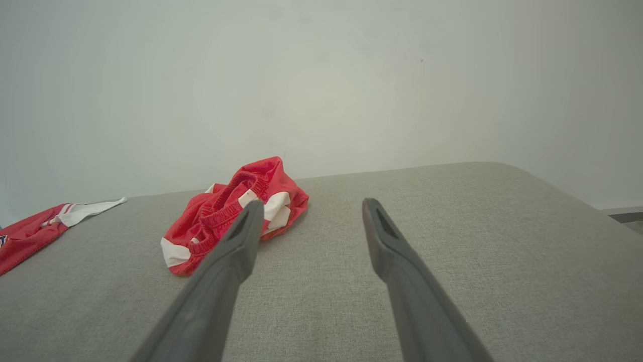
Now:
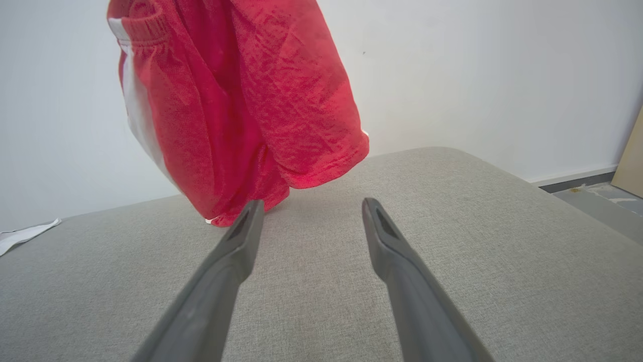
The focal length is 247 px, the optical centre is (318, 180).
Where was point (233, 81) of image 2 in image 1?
moved
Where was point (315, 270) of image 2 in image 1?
[367, 271]
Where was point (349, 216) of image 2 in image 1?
[401, 223]
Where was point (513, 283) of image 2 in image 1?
[579, 310]
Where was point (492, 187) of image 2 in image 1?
[555, 209]
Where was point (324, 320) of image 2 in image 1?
[377, 321]
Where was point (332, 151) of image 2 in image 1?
moved
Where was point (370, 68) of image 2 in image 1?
[425, 77]
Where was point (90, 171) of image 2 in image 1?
[153, 157]
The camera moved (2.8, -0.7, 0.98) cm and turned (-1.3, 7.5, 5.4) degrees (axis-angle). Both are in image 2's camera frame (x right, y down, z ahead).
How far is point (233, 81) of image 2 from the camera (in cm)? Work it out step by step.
In image 1: it moved, so can't triangulate
Depth by eye: about 23.1 cm
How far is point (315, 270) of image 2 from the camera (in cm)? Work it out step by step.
In image 1: (367, 271)
Lens distortion: small
Corrected for the turn = (367, 271) rotated by (1.3, -7.5, -5.4) degrees = (342, 260)
Disparity in x = 342 - 315 = 27 px
Pixels from centre = 342 - 318 = 24 px
Depth = (focal length * move right - pixels from centre * move ahead) / disparity = (247 * 2.8 - 24 * 0.98) / 27 = (691.6 - 23.52) / 27 = 668.08 / 27 = 24.7 cm
